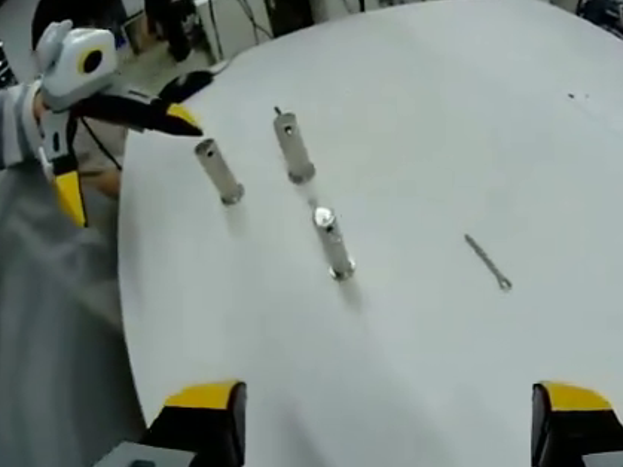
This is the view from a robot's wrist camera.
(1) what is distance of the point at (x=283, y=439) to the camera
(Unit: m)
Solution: 0.169 m.
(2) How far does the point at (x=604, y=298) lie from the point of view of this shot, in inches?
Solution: 6.0 in.
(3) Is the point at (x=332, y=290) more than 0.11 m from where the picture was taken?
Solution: Yes.
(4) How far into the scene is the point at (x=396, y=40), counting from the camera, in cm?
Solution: 44.5 cm.
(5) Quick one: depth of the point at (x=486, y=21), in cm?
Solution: 47.1 cm.
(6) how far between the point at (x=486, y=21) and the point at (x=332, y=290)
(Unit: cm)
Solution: 63.8 cm.
